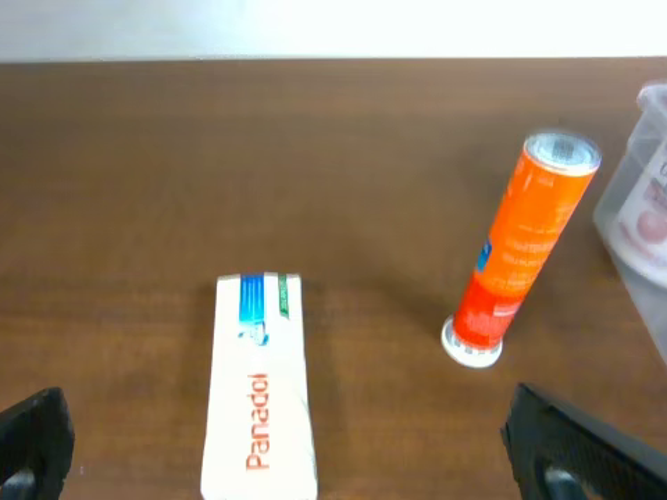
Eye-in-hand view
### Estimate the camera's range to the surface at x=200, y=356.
Approximately 26.5 cm.

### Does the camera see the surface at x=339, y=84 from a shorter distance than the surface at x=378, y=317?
No.

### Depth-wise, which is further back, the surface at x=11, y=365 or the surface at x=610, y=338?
The surface at x=610, y=338.

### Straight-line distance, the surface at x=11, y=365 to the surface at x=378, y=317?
Approximately 22.6 cm.

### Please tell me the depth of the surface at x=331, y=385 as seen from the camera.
Approximately 25.7 cm.

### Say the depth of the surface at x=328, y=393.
Approximately 25.4 cm.

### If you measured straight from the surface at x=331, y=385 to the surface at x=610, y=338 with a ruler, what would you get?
Approximately 17.6 cm.

